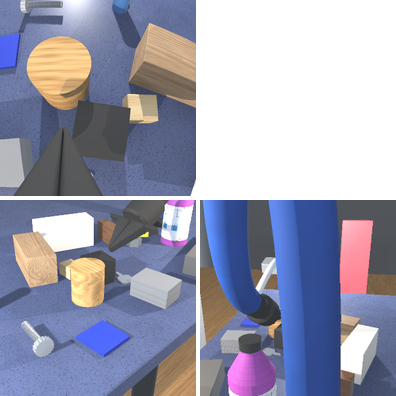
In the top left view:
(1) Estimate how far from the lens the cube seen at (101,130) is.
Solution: 13.9 cm.
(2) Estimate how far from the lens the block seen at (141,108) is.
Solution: 17.3 cm.
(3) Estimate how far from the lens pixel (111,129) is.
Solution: 14.0 cm.
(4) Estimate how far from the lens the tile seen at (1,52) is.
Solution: 19.7 cm.
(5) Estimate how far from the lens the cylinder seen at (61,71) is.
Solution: 13.2 cm.
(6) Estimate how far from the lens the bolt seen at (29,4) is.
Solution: 21.0 cm.
